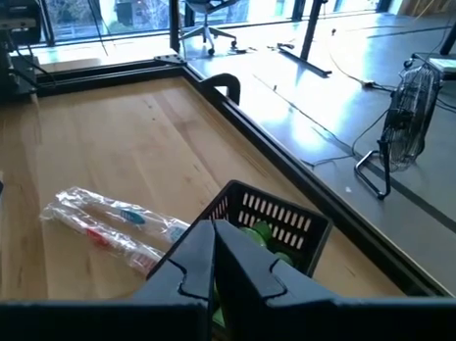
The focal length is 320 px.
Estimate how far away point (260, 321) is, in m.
0.06
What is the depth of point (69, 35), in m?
3.33
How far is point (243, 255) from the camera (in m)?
0.08
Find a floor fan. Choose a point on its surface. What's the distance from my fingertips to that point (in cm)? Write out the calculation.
Where the fingertips would meet: at (218, 229), depth ≈ 10.9 cm
Floor fan: at (414, 96), depth ≈ 155.2 cm
Forward = object depth − fingertip depth = 155.2 − 10.9 = 144.3 cm
Right of the fingertips ≈ 110.7 cm
Down from the fingertips ≈ -40.9 cm
Distance = √(forward² + right² + down²) = √(144.3² + 110.7² + (-40.9)²) = 186.4 cm
